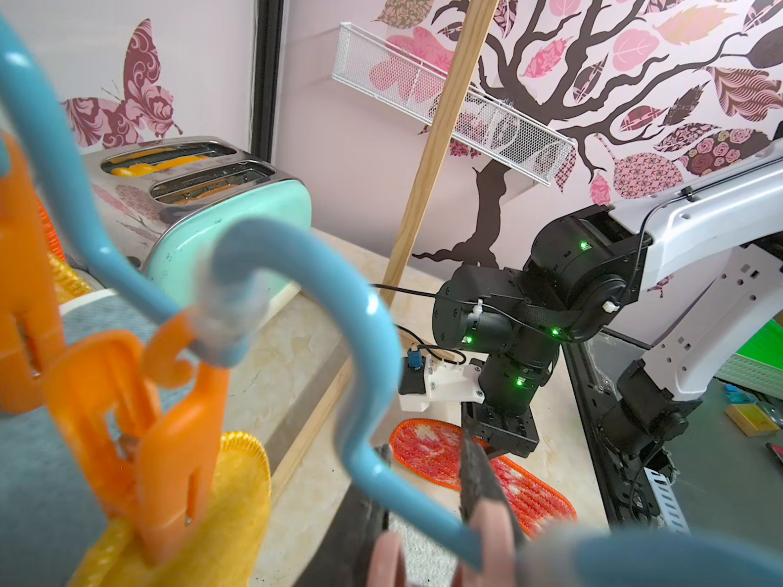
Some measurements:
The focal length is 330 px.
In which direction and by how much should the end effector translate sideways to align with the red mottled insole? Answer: 1.1 cm to the right
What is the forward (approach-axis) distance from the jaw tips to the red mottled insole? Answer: Approximately 23.4 cm
